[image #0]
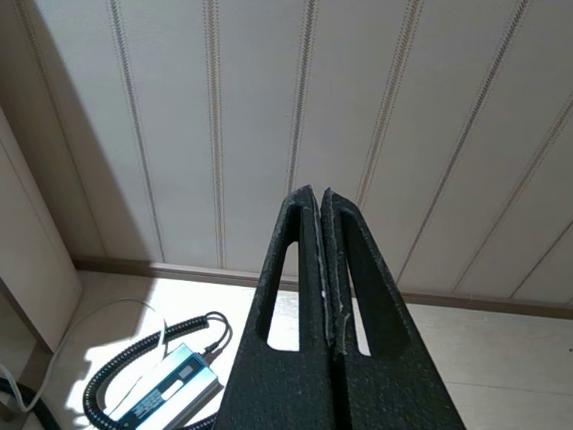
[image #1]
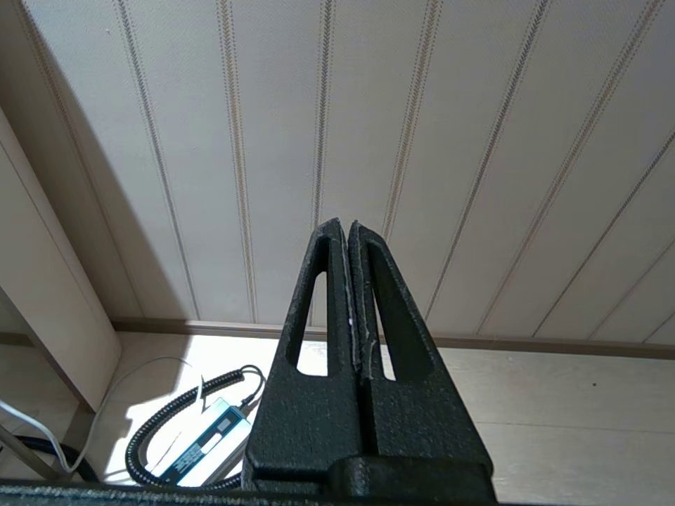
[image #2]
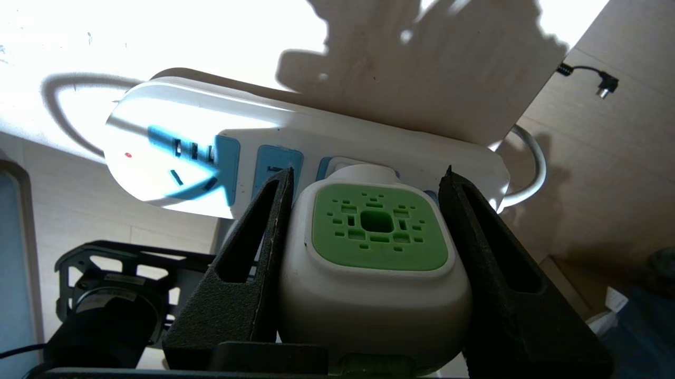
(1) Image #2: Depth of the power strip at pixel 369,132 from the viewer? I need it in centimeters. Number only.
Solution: 16
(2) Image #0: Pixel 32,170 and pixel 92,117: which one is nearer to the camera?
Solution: pixel 92,117
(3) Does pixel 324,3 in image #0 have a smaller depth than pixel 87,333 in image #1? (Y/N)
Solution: Y
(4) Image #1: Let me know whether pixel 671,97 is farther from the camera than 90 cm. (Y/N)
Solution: N
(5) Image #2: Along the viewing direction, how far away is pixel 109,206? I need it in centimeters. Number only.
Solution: 111
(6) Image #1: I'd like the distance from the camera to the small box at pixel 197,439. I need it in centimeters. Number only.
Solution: 61
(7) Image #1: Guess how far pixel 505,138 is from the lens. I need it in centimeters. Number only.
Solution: 48
